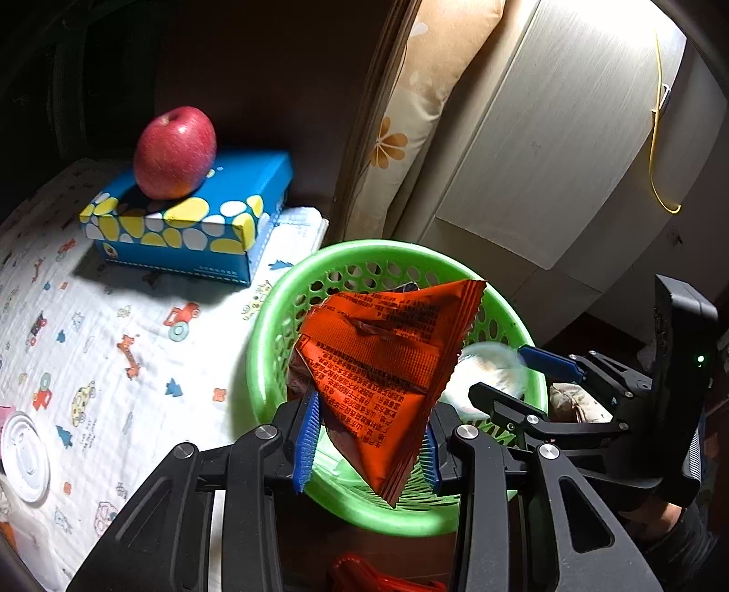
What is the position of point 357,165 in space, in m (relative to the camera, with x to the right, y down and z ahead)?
(-0.008, -0.194, 0.342)

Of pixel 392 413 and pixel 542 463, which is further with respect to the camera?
pixel 392 413

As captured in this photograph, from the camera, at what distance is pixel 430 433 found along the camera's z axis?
0.275 feet

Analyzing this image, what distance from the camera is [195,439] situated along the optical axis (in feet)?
0.571

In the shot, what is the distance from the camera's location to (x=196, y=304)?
0.242m

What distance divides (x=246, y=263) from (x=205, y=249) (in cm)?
4.2

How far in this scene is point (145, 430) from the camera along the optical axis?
163mm

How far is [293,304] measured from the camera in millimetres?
232

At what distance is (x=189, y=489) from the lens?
5.0 centimetres

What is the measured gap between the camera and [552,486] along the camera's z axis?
49mm

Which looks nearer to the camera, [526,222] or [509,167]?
[509,167]

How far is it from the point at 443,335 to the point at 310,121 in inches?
11.82

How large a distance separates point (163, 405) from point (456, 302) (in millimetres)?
233

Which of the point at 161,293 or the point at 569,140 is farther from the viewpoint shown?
the point at 569,140

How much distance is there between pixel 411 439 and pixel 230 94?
1.240ft

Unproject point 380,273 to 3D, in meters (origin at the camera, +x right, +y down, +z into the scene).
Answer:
(0.018, -0.039, 0.302)

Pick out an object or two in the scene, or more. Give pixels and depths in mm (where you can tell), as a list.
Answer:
- printed cloth (114,319)
- orange Ovaltine wrapper (383,364): 99 mm
- white lid (23,456)
- blue tissue box (192,228): 198 mm
- red apple (176,153): 165 mm

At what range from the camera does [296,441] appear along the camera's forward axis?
75 millimetres
